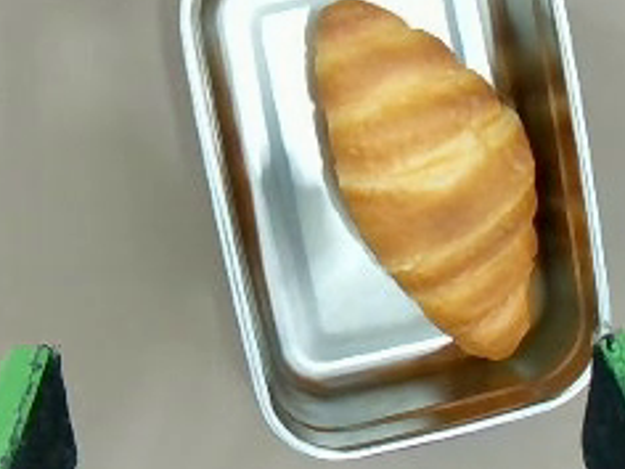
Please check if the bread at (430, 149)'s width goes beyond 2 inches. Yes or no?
Yes
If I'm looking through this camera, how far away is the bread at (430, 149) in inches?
Around 12.6 inches
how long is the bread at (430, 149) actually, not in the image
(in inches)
Around 5.4 inches
